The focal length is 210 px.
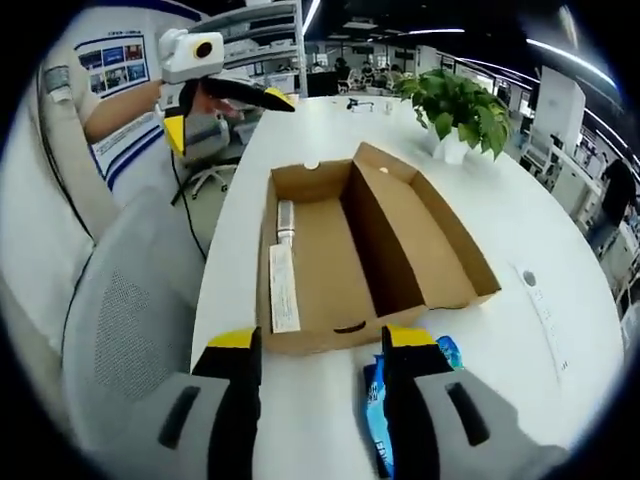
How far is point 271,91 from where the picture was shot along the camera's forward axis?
0.219 meters

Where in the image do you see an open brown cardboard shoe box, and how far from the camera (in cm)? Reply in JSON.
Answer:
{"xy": [350, 250], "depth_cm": 33.1}

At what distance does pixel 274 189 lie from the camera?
1.199 feet

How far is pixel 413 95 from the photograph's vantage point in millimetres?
468

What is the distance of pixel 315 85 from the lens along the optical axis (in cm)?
214.1

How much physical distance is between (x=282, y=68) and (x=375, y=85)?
8.387 feet

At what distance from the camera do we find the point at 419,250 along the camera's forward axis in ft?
0.773

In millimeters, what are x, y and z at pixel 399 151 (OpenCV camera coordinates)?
(249, -269, 594)

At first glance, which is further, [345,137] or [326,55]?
[326,55]

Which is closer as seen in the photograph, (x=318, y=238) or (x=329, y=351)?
(x=329, y=351)

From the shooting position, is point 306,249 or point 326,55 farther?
point 326,55

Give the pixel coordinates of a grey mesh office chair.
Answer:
[129, 329]

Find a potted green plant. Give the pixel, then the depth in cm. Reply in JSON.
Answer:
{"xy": [460, 105], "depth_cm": 37.7}

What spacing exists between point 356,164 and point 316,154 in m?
0.271

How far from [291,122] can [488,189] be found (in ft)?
2.752

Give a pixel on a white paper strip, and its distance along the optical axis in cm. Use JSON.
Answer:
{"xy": [283, 285], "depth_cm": 22.3}

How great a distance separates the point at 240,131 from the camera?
2.178m

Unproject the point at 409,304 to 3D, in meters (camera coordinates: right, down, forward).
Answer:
(0.094, 0.072, 0.201)

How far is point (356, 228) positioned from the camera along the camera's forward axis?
14.26 inches

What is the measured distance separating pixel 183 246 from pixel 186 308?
10.7cm

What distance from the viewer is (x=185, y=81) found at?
0.537 ft

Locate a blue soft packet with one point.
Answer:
[378,405]
